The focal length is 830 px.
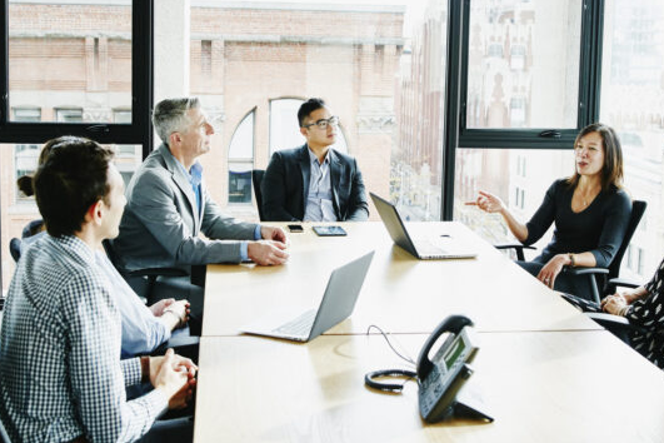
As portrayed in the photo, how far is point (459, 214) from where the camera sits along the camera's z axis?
5.76m

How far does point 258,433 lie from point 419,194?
402cm

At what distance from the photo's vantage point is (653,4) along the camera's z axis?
5729mm

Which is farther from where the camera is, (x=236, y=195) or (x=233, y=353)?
(x=236, y=195)

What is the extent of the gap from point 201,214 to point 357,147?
1.91 meters

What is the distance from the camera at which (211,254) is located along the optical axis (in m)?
3.42

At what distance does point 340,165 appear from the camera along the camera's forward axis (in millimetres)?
4697

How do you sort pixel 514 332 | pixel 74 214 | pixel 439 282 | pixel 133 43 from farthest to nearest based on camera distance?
pixel 133 43
pixel 439 282
pixel 514 332
pixel 74 214

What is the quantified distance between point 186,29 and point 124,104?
0.64 metres

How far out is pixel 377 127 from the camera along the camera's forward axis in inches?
224

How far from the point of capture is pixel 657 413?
206 centimetres

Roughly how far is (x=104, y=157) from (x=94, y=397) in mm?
617

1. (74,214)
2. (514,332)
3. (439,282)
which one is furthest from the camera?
(439,282)

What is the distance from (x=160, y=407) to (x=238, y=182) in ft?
11.8

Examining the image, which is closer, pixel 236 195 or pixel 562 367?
pixel 562 367

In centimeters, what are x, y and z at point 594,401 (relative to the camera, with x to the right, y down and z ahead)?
(66, 45, 213)

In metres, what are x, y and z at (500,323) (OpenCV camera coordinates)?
(0.56, 0.33, 2.76)

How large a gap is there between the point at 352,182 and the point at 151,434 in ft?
8.77

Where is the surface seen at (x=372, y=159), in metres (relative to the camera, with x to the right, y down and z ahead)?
(0.28, -0.43, 5.74)

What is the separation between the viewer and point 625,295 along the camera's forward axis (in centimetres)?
349

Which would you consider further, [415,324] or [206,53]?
[206,53]

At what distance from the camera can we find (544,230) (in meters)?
4.42

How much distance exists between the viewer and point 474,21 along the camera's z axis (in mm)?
5566
